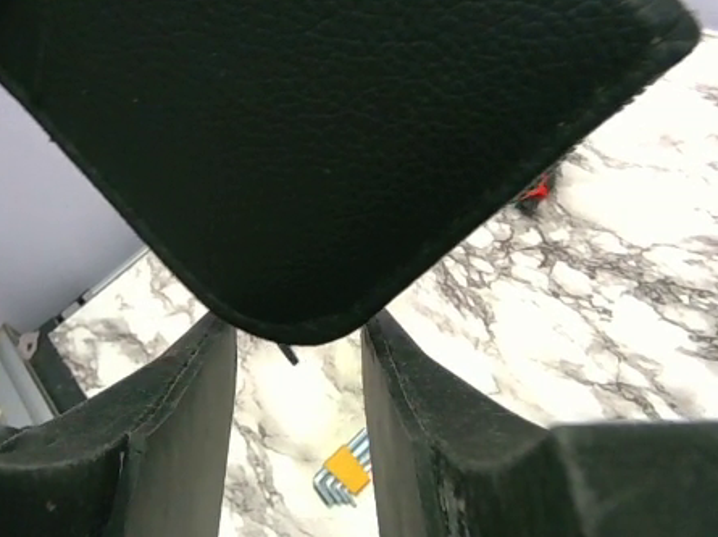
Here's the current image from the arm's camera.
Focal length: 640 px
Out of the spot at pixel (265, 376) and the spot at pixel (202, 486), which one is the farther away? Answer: the spot at pixel (265, 376)
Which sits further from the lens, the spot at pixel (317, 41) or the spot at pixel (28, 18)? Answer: the spot at pixel (28, 18)
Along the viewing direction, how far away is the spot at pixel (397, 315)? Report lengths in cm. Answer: 55.9 centimeters
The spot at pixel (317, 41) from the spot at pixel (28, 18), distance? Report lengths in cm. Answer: 5.9 centimeters
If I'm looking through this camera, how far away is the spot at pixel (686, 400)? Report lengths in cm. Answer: 45.2 centimeters
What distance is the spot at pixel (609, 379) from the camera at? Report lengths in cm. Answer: 47.4 centimeters
